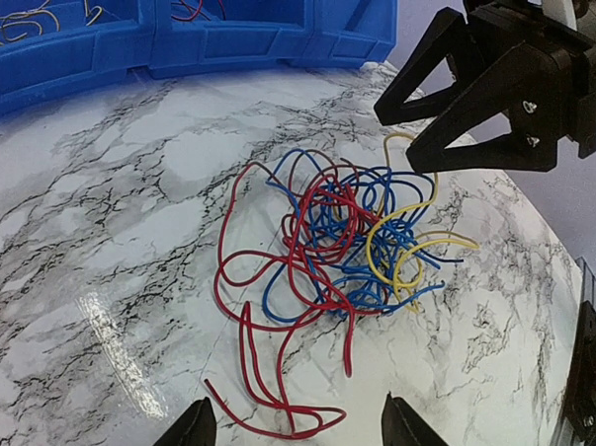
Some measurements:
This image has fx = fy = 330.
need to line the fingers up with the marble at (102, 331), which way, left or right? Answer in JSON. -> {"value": "left"}
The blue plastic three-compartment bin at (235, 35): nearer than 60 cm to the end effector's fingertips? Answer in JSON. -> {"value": true}
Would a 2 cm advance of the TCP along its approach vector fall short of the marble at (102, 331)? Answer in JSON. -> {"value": true}
